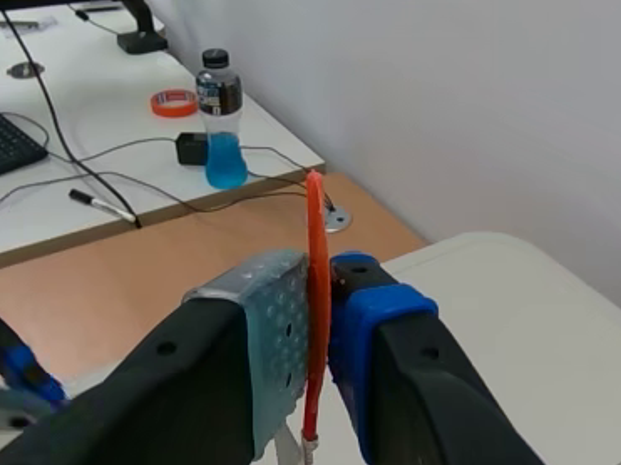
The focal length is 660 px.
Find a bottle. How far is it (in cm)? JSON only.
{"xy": [216, 82], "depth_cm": 97.2}
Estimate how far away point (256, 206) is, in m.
1.061
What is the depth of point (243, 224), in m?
1.021
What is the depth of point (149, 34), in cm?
153.5
